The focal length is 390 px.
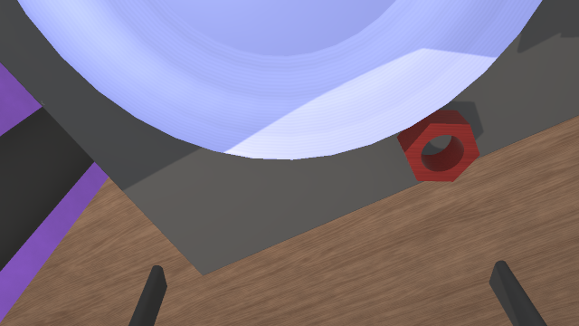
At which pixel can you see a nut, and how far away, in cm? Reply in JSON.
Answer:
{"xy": [448, 157], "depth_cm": 24.2}

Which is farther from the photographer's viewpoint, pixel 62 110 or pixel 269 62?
pixel 62 110

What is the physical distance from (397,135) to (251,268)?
1.072m

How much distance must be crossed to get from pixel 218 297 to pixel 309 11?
49.28 inches

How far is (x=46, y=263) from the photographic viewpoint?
1233mm

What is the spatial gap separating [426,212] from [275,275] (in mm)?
510

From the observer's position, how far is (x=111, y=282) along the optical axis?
1277 millimetres

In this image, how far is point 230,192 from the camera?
268 millimetres

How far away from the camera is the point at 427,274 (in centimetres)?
125.1

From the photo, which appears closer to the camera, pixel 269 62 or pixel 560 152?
pixel 269 62

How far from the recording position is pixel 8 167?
14.39 inches

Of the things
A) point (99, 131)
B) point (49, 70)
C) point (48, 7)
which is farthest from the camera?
point (99, 131)

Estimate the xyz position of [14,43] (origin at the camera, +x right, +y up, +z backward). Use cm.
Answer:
(-15.3, 6.7, -21.7)

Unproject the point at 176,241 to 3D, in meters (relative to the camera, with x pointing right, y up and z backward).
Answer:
(-0.084, -0.058, -0.291)

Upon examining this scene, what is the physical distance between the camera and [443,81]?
0.207m

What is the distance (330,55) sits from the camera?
8.44 inches

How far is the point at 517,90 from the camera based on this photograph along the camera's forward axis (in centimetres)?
23.0

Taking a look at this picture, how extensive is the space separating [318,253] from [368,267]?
0.171 meters
